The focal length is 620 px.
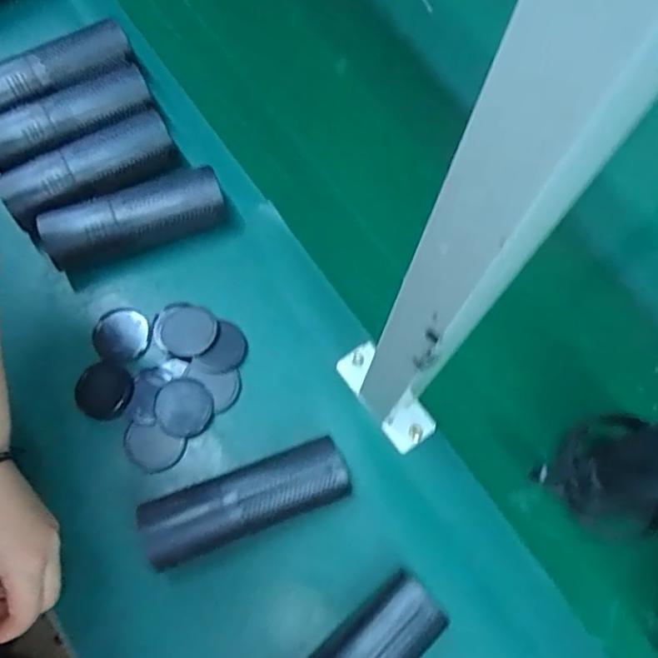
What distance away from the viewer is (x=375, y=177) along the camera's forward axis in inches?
26.42

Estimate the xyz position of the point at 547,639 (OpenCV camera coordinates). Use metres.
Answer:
(0.177, 0.251, 0.502)

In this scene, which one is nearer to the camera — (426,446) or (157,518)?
(157,518)

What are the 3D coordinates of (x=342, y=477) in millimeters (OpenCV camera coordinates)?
(11, 119, 497)

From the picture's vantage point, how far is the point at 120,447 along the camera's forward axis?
536mm

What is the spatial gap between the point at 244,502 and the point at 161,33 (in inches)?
21.25

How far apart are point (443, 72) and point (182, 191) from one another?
0.323m

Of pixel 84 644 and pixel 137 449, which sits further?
pixel 137 449

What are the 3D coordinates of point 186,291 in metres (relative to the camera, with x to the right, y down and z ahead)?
(-0.135, -0.035, 0.590)

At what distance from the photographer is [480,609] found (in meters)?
0.507

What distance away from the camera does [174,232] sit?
0.594 m

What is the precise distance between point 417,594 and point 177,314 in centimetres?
31.9

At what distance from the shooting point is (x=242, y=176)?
639 millimetres

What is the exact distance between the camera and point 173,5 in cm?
72.4

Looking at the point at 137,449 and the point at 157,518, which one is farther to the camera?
the point at 137,449

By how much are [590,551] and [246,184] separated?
485 millimetres

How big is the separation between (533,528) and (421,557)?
132mm

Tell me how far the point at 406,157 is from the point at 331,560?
41.7 centimetres

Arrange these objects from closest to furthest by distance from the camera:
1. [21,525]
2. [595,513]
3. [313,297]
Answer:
1. [21,525]
2. [595,513]
3. [313,297]

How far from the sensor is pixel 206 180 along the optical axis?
58.3 centimetres

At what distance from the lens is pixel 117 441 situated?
1.766ft

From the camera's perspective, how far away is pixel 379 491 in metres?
0.540

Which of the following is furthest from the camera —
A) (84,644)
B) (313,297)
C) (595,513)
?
(313,297)
